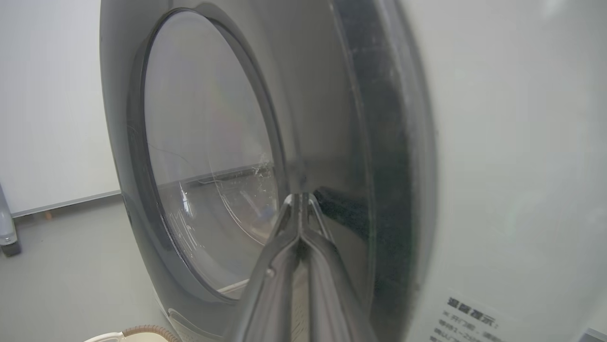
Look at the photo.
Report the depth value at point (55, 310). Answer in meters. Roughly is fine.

Roughly 0.56 m.

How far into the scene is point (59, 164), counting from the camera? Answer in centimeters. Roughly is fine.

Estimated at 89 cm.

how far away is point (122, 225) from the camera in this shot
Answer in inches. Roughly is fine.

It's roughly 37 in from the lens.

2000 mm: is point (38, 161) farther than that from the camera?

nope

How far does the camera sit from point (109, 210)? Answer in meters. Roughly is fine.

1.03 m from the camera.

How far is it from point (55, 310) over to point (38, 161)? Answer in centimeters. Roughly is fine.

60 cm

